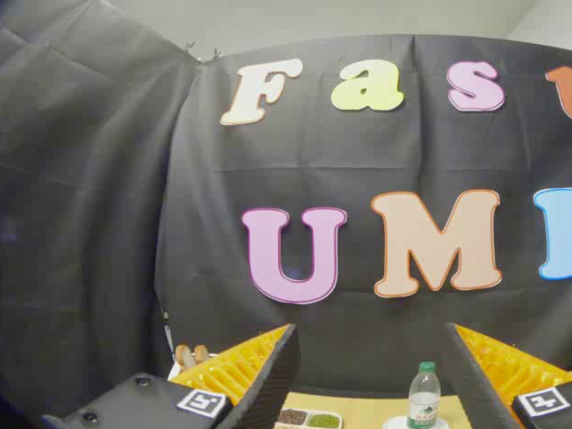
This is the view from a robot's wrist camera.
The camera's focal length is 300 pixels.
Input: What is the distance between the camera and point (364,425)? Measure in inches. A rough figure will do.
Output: around 20 inches
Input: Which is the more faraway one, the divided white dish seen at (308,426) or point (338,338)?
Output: point (338,338)
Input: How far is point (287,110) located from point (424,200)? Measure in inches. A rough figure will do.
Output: around 21 inches
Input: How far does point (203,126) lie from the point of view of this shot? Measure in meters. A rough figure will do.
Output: around 0.99 meters
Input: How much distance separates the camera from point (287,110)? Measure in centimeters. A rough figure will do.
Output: around 90 centimeters
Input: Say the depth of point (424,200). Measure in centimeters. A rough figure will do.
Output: around 71 centimeters
